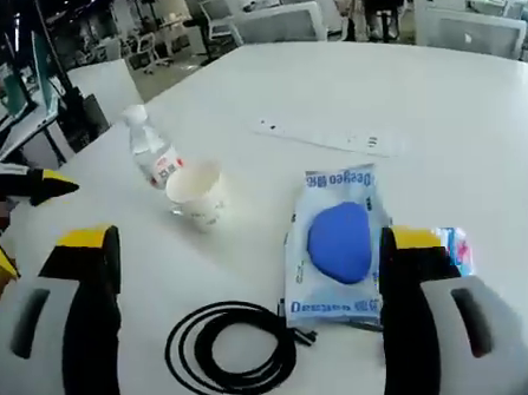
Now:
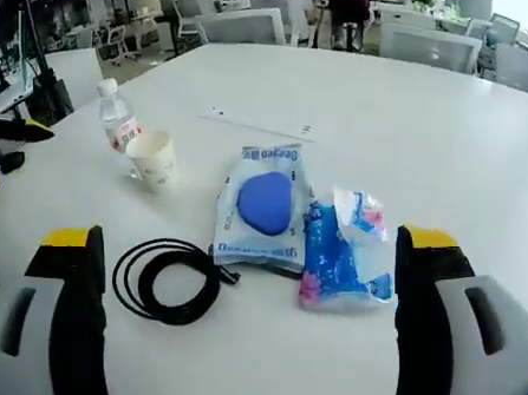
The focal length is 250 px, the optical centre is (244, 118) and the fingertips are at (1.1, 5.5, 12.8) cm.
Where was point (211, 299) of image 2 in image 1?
[289, 368]
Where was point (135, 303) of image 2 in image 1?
[194, 380]
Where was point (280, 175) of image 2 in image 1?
[354, 205]
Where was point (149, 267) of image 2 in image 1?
[206, 329]
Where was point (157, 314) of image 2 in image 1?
[222, 386]
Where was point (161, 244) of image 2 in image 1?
[221, 308]
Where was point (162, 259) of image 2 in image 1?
[222, 320]
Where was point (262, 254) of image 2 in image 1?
[344, 311]
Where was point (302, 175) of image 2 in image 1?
[380, 203]
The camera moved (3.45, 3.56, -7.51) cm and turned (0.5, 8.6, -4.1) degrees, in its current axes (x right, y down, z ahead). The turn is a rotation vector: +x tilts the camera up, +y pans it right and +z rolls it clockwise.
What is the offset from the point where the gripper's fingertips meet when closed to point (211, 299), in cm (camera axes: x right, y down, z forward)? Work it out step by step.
In image 1: (289, 368)
Lens distortion: too large to triangulate
Estimated depth ≈ 22.0 cm
Right of the camera ≈ -3.6 cm
Down from the camera ≈ 19.8 cm
From the fingertips = (right, down, depth) - fingertips = (-3.6, 19.8, 22.0) - (1.1, 5.5, 12.8) = (-4.7, 14.3, 9.2) cm
Would the fingertips close on that exact spot? no
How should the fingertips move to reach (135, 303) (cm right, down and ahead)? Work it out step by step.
In image 1: (194, 380)
Lens distortion: too large to triangulate
Estimated depth ≈ 20.9 cm
Right of the camera ≈ -12.7 cm
Down from the camera ≈ 21.4 cm
From the fingertips = (right, down, depth) - fingertips = (-12.7, 21.4, 20.9) - (1.1, 5.5, 12.8) = (-13.8, 15.9, 8.1) cm
Would the fingertips close on that exact spot? no
